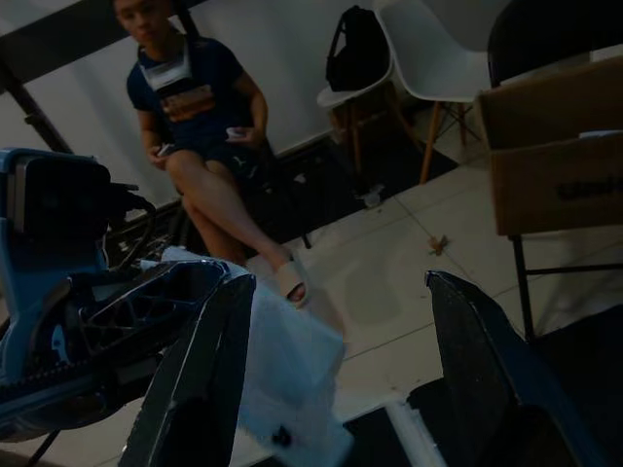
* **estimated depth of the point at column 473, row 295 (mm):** 86
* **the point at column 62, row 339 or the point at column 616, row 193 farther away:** point at column 616, row 193
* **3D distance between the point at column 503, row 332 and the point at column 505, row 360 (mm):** 7
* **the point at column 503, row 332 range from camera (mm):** 76
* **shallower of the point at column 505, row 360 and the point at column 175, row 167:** point at column 505, row 360
